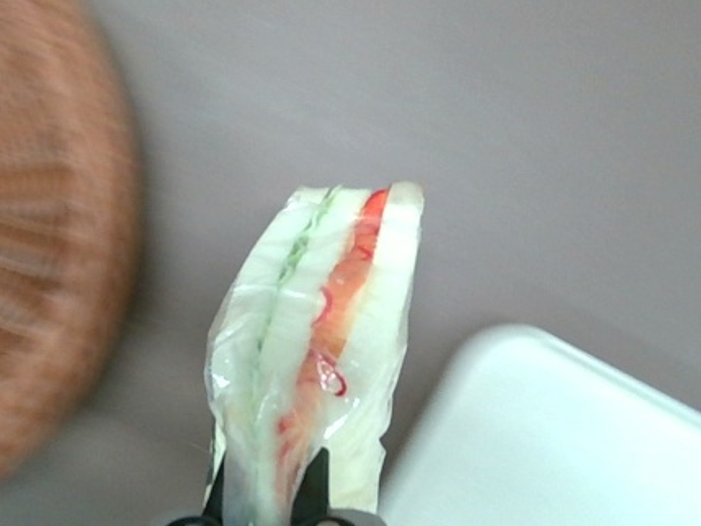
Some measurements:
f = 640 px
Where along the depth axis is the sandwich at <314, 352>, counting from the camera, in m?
0.150 m
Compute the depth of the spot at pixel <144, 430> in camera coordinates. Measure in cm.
31.4 cm
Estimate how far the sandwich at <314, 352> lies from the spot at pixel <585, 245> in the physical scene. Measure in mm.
210 mm
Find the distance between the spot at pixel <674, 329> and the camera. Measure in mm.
321 mm
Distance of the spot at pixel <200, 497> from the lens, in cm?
31.8 cm
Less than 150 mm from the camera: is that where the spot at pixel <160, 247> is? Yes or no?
No
